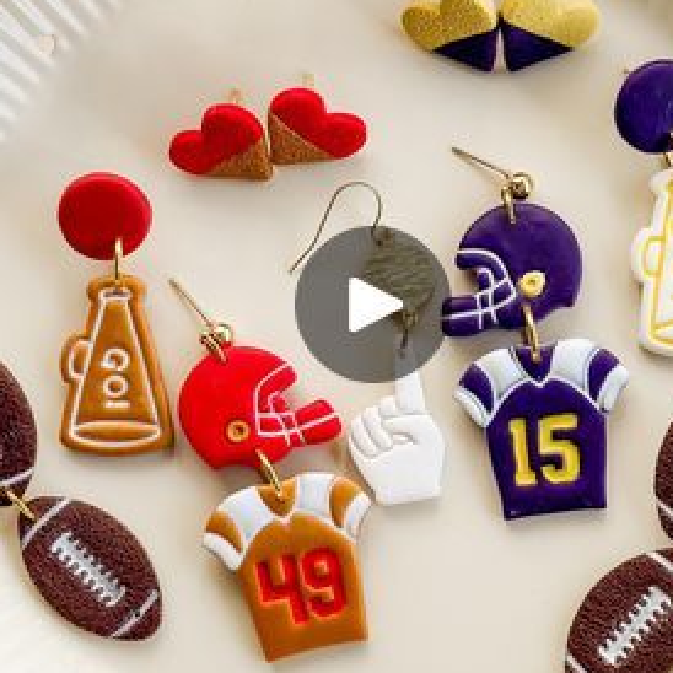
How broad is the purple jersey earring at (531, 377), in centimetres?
About 2.3cm, judging by the image.
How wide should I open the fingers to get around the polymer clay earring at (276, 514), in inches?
Probably around 0.9in.
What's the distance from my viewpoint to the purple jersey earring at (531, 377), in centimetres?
30.5cm from the camera.
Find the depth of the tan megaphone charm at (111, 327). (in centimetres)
Roughly 30.7cm.
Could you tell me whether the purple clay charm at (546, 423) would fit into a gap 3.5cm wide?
yep
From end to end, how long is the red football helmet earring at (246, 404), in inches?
1.2in.
